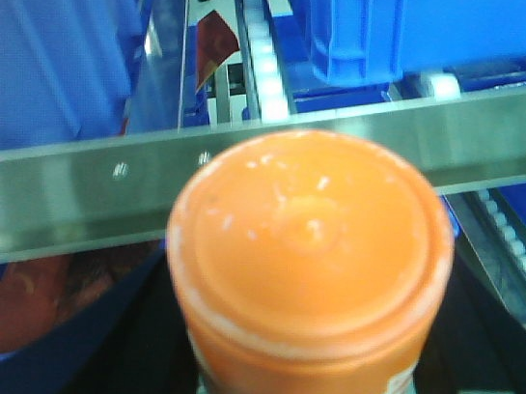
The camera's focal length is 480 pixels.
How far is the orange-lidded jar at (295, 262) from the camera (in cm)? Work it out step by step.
Actual span: about 4.8 cm
Opposite edges: (168, 262), (452, 262)
Apparent span = 452 - 168 = 284 px
Depth = focal length * actual span / apparent span = 480 * 4.8 / 284 = 8.1 cm
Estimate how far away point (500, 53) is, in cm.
41.6
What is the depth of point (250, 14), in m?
0.539
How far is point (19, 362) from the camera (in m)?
0.070
